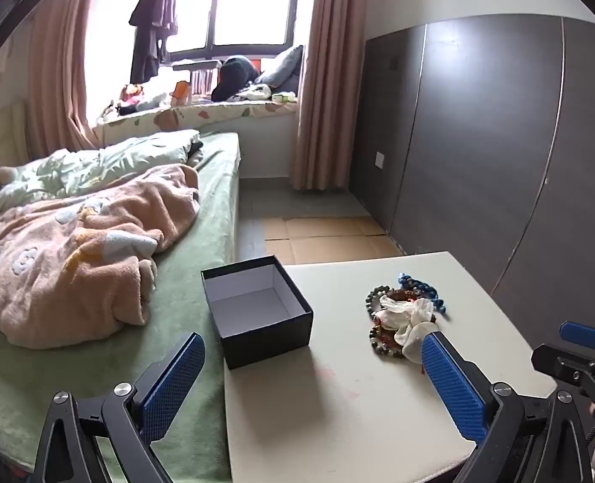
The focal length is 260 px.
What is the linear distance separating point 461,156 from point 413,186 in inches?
13.68

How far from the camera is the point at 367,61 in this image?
139.4 centimetres

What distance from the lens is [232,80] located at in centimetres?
164.5

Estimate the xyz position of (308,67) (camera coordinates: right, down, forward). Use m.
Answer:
(0.050, -1.056, 1.317)

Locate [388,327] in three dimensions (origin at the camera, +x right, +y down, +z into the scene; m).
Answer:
(0.113, 0.107, 0.297)

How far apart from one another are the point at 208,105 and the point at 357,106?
0.989 meters

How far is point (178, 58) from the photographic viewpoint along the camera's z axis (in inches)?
75.20

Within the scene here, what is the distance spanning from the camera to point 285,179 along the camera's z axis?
1858mm

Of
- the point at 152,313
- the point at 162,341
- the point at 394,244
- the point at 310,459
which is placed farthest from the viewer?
the point at 394,244

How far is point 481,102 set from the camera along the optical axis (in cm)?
63.4

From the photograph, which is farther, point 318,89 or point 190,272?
point 318,89

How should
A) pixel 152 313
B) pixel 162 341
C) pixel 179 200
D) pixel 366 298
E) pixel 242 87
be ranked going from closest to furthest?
pixel 162 341
pixel 152 313
pixel 366 298
pixel 179 200
pixel 242 87

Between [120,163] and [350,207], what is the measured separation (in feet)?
4.474

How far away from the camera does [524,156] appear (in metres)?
0.511

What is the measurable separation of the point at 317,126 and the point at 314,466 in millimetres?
1665

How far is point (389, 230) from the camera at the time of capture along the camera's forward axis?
1.363 meters

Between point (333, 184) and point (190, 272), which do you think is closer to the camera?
point (190, 272)

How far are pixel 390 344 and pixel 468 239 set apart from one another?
0.719m

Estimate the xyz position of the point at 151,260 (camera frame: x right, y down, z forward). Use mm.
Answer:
(-233, 27, 368)

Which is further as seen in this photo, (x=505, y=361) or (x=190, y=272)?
(x=190, y=272)

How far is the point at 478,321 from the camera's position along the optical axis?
31.7cm

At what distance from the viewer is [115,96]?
5.305ft

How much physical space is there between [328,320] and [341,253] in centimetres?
91.6
